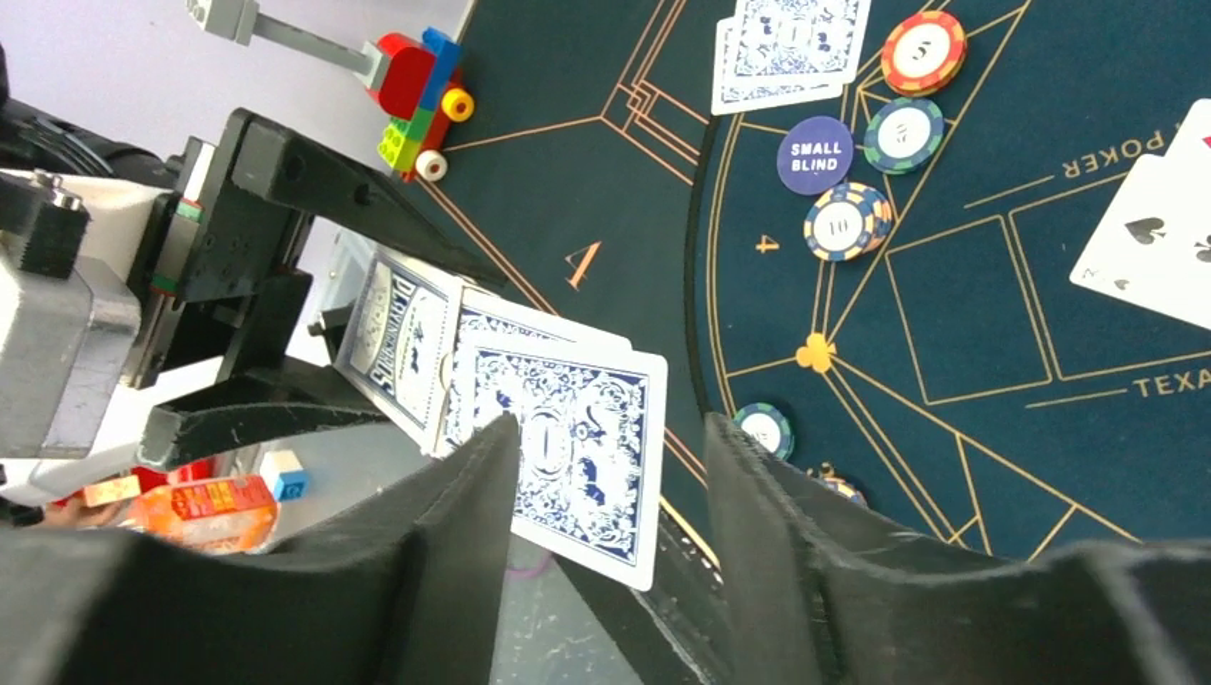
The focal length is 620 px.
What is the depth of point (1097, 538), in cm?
29.4
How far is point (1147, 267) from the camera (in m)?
0.282
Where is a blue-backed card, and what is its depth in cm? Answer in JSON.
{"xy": [581, 391], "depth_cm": 17.9}
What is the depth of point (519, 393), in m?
0.194
